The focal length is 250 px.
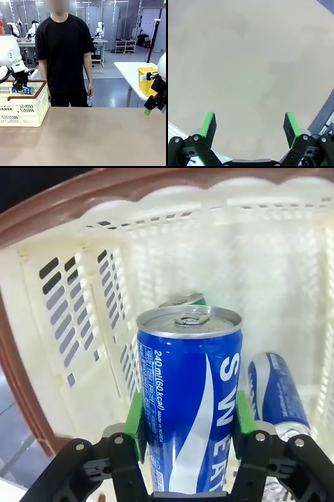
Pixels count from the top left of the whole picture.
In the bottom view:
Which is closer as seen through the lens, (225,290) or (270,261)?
(270,261)

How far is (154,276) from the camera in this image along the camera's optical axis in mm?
294

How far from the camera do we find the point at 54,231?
0.108 m

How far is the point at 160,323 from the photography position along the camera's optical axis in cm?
11.5

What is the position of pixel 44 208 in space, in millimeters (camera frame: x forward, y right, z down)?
(87, -51, -52)

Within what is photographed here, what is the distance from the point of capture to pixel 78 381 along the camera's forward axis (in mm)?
190

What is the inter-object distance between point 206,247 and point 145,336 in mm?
193

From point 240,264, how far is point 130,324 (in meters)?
0.146

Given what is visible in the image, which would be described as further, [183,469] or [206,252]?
[206,252]

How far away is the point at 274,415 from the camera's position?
0.627ft

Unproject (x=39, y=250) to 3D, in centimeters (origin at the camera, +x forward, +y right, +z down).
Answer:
(14.6, -8.5, -5.6)

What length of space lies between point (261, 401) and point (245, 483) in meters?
0.160

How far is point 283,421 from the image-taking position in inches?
7.08

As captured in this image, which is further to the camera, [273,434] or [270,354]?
[270,354]

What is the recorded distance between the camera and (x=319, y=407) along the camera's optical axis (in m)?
0.285

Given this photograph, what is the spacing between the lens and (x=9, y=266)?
12.1 centimetres

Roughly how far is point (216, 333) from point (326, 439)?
10.23 inches
